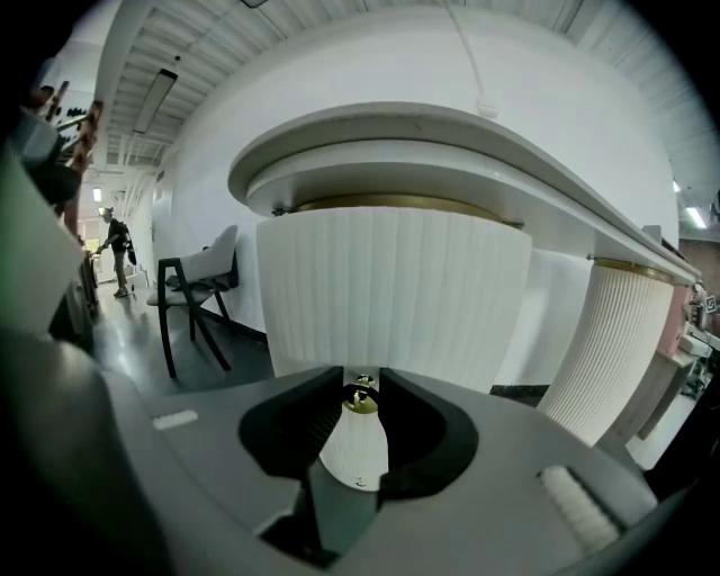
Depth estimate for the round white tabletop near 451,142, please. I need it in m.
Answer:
0.073 meters
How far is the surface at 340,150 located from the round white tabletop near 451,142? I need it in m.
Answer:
0.074 meters
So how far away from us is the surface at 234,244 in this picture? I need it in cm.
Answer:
82.0 centimeters
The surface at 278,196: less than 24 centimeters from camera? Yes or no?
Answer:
yes
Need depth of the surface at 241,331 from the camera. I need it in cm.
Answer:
107.4 centimeters
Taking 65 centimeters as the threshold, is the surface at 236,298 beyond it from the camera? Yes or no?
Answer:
yes
